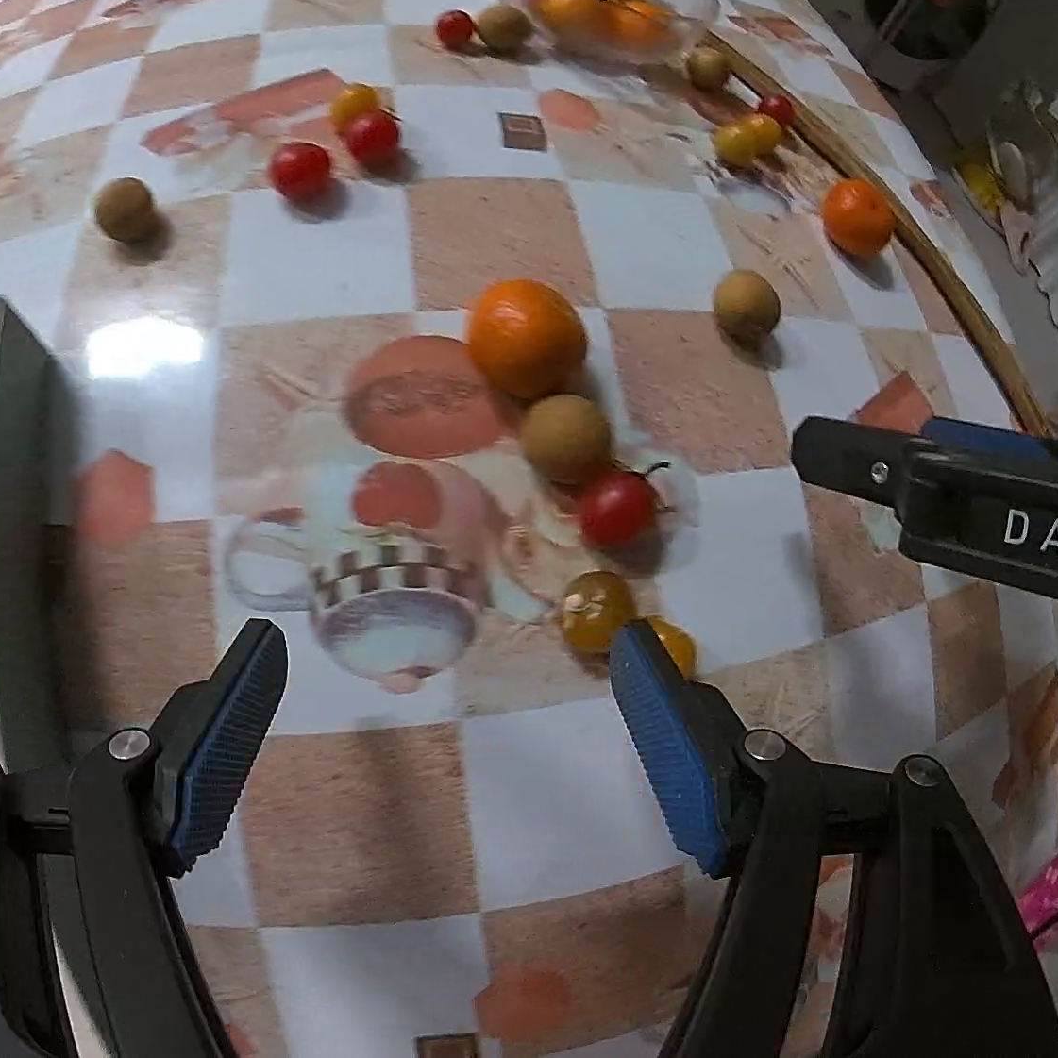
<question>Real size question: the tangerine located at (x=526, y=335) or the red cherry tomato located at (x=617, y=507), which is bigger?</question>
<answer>The tangerine</answer>
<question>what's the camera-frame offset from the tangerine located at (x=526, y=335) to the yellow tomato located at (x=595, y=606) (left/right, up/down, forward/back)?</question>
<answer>0.017 meters right; 0.072 meters down; 0.007 meters back</answer>
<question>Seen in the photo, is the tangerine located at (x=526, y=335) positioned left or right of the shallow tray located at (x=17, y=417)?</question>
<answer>Right</answer>
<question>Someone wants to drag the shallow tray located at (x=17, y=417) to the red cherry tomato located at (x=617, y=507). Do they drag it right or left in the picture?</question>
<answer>Right</answer>
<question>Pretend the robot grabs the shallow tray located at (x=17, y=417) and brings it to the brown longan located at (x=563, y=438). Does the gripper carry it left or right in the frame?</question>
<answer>Right</answer>
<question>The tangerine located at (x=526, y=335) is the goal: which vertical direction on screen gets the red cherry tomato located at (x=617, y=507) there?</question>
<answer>Up</answer>
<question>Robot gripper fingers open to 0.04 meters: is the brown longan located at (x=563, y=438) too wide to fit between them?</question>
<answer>No</answer>
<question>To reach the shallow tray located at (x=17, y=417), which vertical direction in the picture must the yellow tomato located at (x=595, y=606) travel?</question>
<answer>Up</answer>
